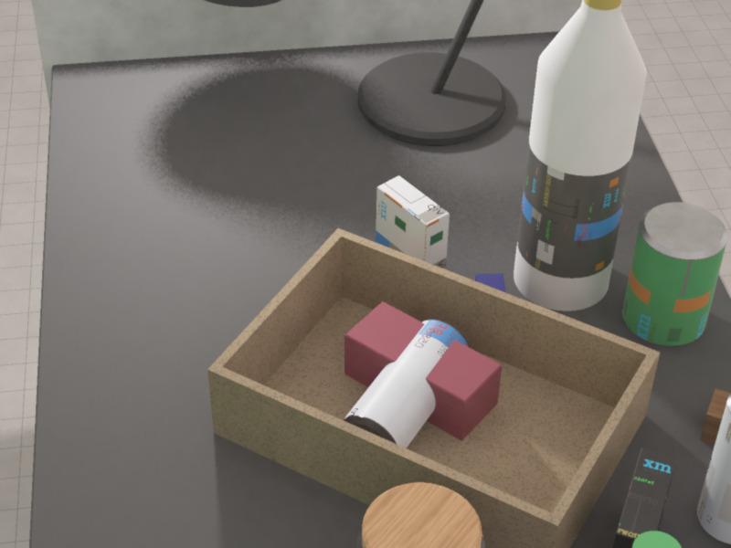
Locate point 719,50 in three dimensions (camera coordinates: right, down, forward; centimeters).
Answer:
(68.8, -43.4, 267.1)

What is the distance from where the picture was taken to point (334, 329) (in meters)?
1.218

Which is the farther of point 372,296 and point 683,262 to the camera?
point 372,296

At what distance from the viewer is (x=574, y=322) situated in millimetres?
1124

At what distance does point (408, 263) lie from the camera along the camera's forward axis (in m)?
1.177

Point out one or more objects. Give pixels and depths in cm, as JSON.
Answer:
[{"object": "box", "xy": [411, 222], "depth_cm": 121.8}]

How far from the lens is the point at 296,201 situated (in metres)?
1.355

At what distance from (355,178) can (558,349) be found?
332 millimetres

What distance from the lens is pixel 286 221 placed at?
133.2cm

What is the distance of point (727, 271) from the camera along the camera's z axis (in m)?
2.193

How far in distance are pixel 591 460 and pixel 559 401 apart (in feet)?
0.474

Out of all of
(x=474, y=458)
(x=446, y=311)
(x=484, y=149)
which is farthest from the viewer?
(x=484, y=149)

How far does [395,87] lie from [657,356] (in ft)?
1.646

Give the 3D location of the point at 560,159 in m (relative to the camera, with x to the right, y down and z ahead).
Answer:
(0.161, -0.095, 1.136)

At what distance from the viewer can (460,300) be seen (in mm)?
1172

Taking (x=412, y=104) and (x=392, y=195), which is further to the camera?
(x=412, y=104)

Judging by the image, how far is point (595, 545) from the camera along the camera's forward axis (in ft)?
3.448

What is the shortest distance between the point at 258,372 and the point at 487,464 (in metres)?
0.205
